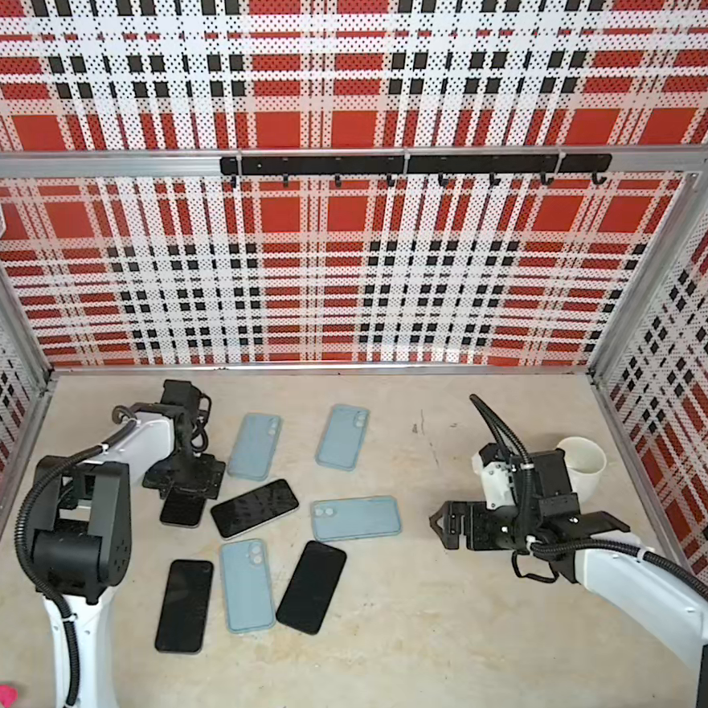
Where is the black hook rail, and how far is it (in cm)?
(549, 165), 89.6 cm
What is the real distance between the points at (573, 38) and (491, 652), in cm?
86.4
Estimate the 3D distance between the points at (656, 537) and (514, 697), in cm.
40.9
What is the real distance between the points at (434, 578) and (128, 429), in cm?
54.5
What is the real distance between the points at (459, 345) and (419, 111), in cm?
51.5
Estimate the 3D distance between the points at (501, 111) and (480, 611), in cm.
75.3
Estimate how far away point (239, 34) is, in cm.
79.3
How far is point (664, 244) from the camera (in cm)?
101.6
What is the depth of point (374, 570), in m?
0.960
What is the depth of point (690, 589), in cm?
51.7
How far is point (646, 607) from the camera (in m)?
0.535
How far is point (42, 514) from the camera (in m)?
0.588
